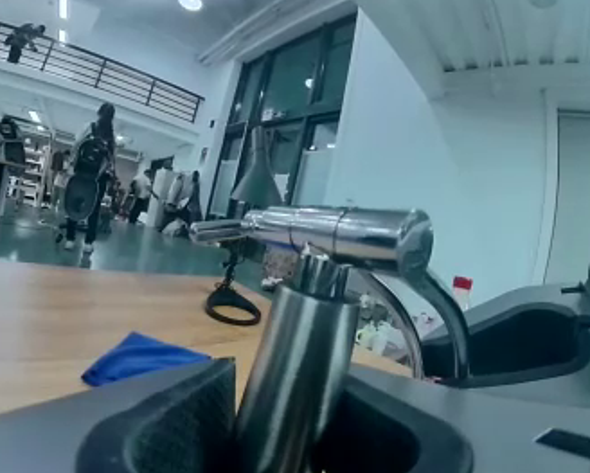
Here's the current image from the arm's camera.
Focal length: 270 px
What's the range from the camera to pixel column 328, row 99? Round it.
Somewhere near 12 ft.
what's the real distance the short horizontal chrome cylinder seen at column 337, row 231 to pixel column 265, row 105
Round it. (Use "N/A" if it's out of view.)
They're about 17 ft apart.
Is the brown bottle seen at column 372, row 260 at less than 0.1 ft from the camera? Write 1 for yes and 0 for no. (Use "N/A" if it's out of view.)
N/A
